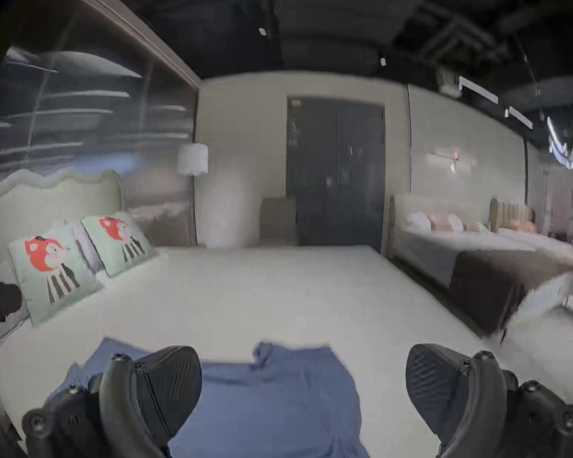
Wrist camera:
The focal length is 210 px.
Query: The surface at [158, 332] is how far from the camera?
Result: I'd say 18.3 inches.
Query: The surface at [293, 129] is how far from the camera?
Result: I'd say 107.3 inches.
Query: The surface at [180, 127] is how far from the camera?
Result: I'd say 94.2 inches.
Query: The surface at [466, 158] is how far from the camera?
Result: I'd say 101.7 inches.
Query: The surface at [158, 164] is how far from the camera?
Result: I'd say 79.6 inches.
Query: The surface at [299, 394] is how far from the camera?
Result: I'd say 11.6 inches.
